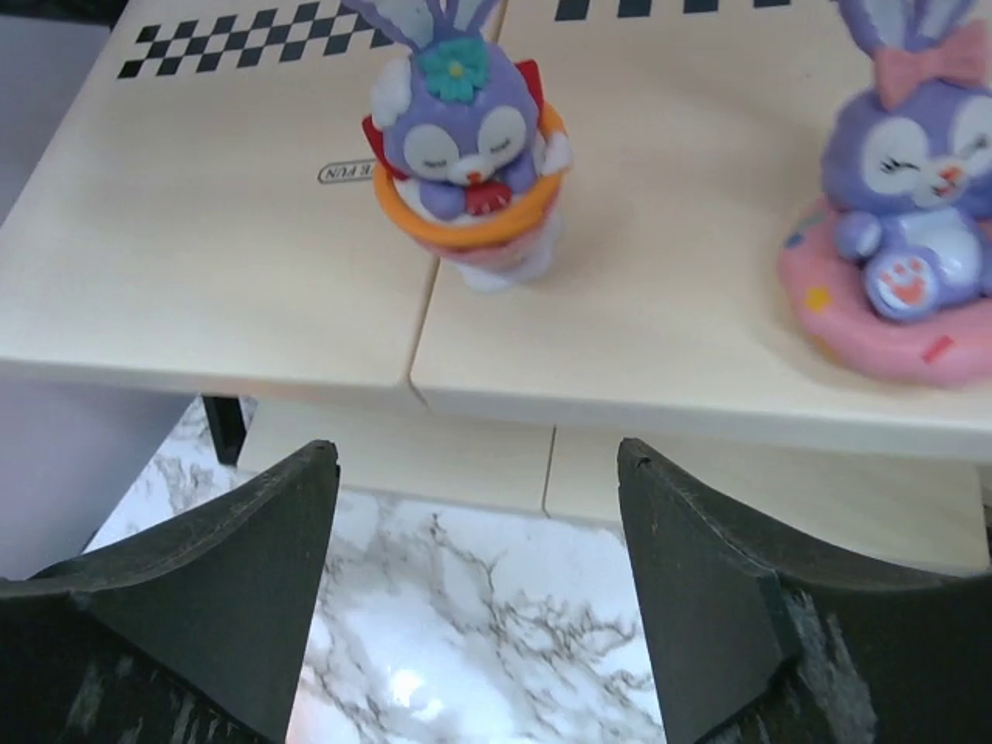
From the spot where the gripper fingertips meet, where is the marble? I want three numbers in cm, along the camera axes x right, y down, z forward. (-1.3, 13.9, 23.3)
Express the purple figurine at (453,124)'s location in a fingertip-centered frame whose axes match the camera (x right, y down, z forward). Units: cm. (-0.4, -7.5, -1.4)
